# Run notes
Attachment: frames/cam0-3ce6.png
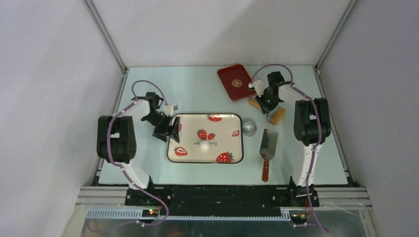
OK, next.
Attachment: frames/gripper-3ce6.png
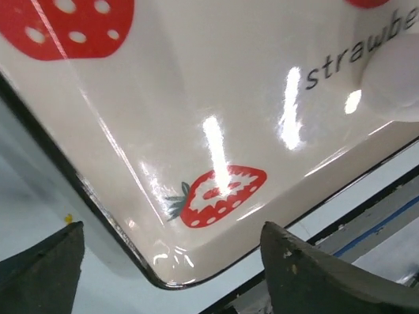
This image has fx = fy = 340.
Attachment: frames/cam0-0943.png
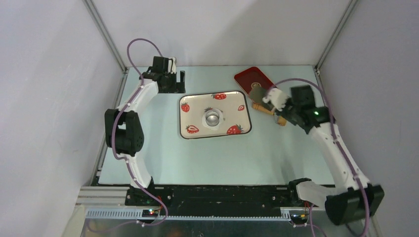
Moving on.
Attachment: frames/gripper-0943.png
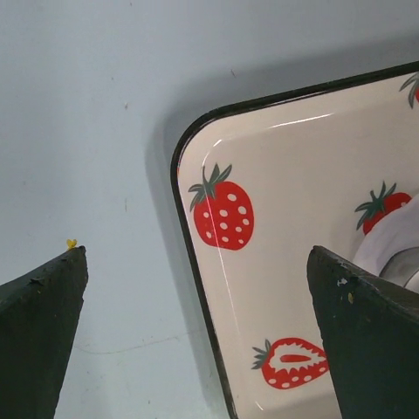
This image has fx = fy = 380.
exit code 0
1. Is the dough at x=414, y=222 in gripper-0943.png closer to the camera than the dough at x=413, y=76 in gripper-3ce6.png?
no
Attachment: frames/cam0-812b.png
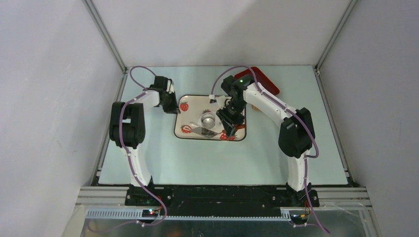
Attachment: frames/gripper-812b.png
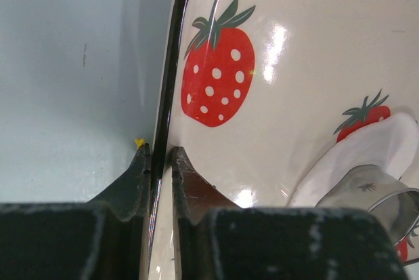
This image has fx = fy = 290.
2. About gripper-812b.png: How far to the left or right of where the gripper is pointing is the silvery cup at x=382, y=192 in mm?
right 145
